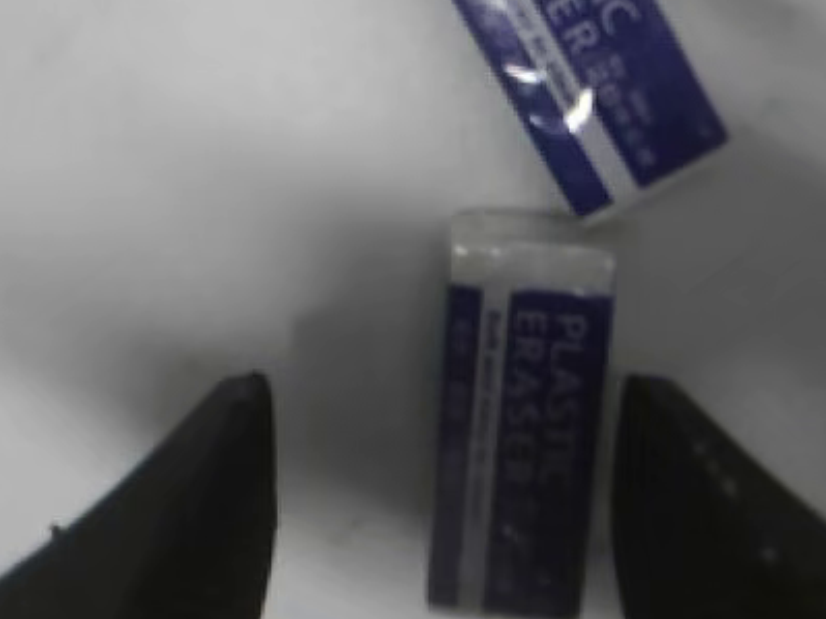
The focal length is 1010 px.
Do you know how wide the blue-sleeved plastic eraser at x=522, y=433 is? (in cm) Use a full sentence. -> The blue-sleeved plastic eraser at x=522, y=433 is approximately 2.0 cm in width.
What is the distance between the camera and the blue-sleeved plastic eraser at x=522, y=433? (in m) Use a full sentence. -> From where the picture was taken, the blue-sleeved plastic eraser at x=522, y=433 is about 0.124 m away.
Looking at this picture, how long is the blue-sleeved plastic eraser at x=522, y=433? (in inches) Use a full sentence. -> In real life, the blue-sleeved plastic eraser at x=522, y=433 is about 2.0 in long.
